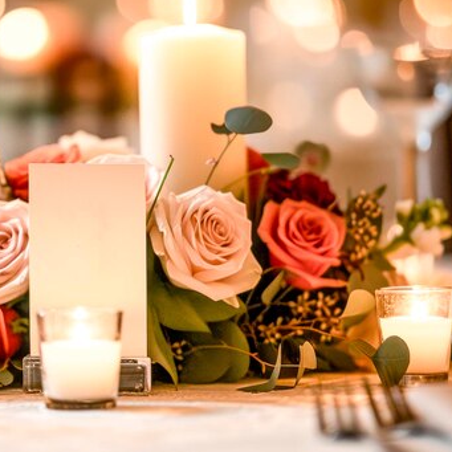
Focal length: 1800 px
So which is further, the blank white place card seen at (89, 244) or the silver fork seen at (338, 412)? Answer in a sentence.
As for the blank white place card seen at (89, 244) and the silver fork seen at (338, 412), the farther away is the blank white place card.

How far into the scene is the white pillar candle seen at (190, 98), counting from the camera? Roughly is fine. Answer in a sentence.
In this image, the depth of the white pillar candle seen at (190, 98) is roughly 131 cm.

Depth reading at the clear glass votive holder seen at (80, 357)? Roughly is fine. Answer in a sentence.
The distance from the camera to the clear glass votive holder seen at (80, 357) is 111 cm.

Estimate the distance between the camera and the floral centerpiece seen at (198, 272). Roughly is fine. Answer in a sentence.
The depth of the floral centerpiece seen at (198, 272) is 122 cm.

